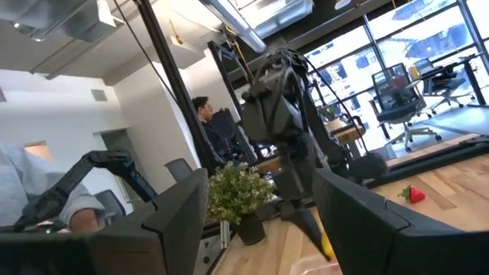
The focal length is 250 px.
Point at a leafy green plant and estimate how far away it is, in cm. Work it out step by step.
Pixel: (240, 190)
Opposite edges: (211, 217), (256, 170)
Size in pixels = √((256 - 211)² + (217 - 170)²) = 65 px
Real size ≈ 17.0 cm
Depth = focal length · real size / size in pixels = 250 · 17.0 / 65 = 65.4 cm
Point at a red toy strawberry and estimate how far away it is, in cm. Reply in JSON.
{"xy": [411, 193], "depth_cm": 53.3}
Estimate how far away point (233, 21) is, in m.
3.02
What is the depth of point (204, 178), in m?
0.10
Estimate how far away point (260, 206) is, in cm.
61.4
